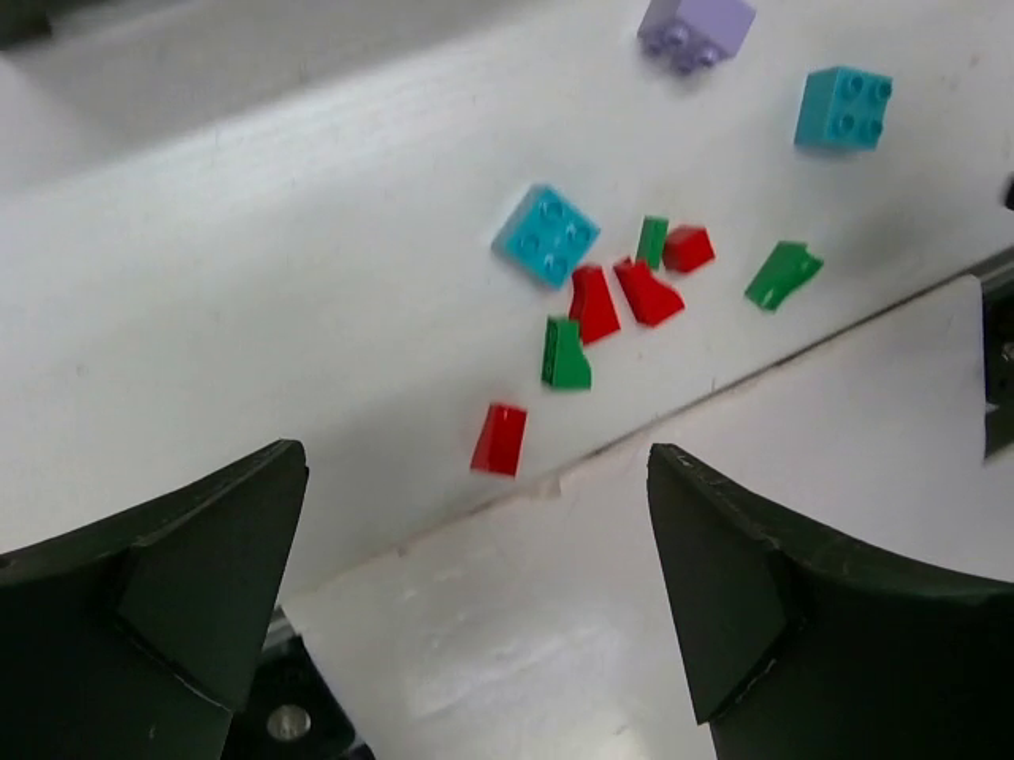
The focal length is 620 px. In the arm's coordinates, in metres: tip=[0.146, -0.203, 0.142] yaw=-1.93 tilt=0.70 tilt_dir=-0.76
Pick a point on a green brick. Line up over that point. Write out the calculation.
Green brick: pixel (653, 228)
Spot straight below the gripper: (391, 352)
Error right in the picture ≈ 0.119 m
Error up in the picture ≈ 0.052 m
Picture right, in the arm's axes = (cos(yaw), sin(yaw)) = (cos(-1.93), sin(-1.93)) = (-0.352, -0.936)
Picture up, in the arm's axes = (-sin(yaw), cos(yaw)) = (0.936, -0.352)
Move = error right × picture right + error up × picture up = 0.119 × (-0.352, -0.936) + 0.052 × (0.936, -0.352) = (0.007, -0.130) m
Goal = tip + move = (0.146, -0.203) + (0.007, -0.130) = (0.153, -0.333) m
Length of the move = √(0.007² + (-0.130)²) = 0.130 m
Lined up before moving (within 0.02 m)? 0.130 ≥ 0.02, so no
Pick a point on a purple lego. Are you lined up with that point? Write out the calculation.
Purple lego: pixel (691, 32)
Spot straight below the gripper: (391, 352)
Error right in the picture ≈ 0.118 m
Error up in the picture ≈ 0.128 m
Picture right, in the arm's axes = (cos(yaw), sin(yaw)) = (cos(-1.93), sin(-1.93)) = (-0.352, -0.936)
Picture up, in the arm's axes = (-sin(yaw), cos(yaw)) = (0.936, -0.352)
Move = error right × picture right + error up × picture up = 0.118 × (-0.352, -0.936) + 0.128 × (0.936, -0.352) = (0.078, -0.156) m
Goal = tip + move = (0.146, -0.203) + (0.078, -0.156) = (0.224, -0.359) m
Length of the move = √(0.078² + (-0.156)²) = 0.174 m
Lined up (within 0.02 m)? 0.174 ≥ 0.02, so no
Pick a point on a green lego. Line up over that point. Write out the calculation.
Green lego: pixel (789, 268)
Spot straight below the gripper: (391, 352)
Error right in the picture ≈ 0.195 m
Error up in the picture ≈ 0.034 m
Picture right, in the arm's axes = (cos(yaw), sin(yaw)) = (cos(-1.93), sin(-1.93)) = (-0.352, -0.936)
Picture up, in the arm's axes = (-sin(yaw), cos(yaw)) = (0.936, -0.352)
Move = error right × picture right + error up × picture up = 0.195 × (-0.352, -0.936) + 0.034 × (0.936, -0.352) = (-0.037, -0.194) m
Goal = tip + move = (0.146, -0.203) + (-0.037, -0.194) = (0.109, -0.397) m
Length of the move = √((-0.037)² + (-0.194)²) = 0.197 m
Lined up before moving (within 0.02 m)? 0.197 ≥ 0.02, so no
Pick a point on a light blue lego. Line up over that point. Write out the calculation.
Light blue lego: pixel (846, 98)
Spot straight below the gripper: (391, 352)
Error right in the picture ≈ 0.205 m
Error up in the picture ≈ 0.110 m
Picture right, in the arm's axes = (cos(yaw), sin(yaw)) = (cos(-1.93), sin(-1.93)) = (-0.352, -0.936)
Picture up, in the arm's axes = (-sin(yaw), cos(yaw)) = (0.936, -0.352)
Move = error right × picture right + error up × picture up = 0.205 × (-0.352, -0.936) + 0.110 × (0.936, -0.352) = (0.031, -0.231) m
Goal = tip + move = (0.146, -0.203) + (0.031, -0.231) = (0.177, -0.434) m
Length of the move = √(0.031² + (-0.231)²) = 0.233 m
Lined up before moving (within 0.02 m)? 0.233 ≥ 0.02, so no
